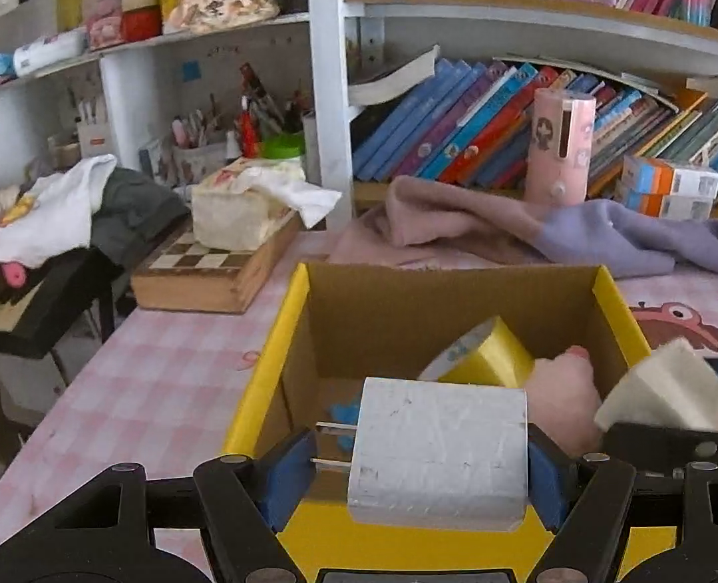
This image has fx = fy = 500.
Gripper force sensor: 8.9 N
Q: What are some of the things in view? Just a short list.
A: Adapter, box, tape roll, tissues, chessboard case, books, cloths
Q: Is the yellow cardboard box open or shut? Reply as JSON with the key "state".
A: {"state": "open"}
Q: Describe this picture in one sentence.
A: A gripper holds a white plug adapter over a yellow-edged box on a checked tablecloth, with shelves of books and other things behind.
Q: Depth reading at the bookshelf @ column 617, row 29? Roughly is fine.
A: Approximately 567 mm
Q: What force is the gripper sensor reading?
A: The gripper force sensor reads 8.9 N.
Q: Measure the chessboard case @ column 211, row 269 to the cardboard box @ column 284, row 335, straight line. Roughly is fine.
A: Approximately 242 mm
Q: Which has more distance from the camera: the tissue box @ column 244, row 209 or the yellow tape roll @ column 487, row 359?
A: The tissue box
